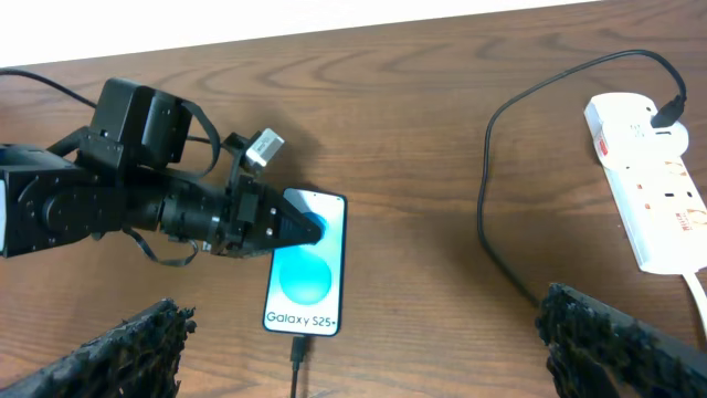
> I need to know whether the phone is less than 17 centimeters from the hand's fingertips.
No
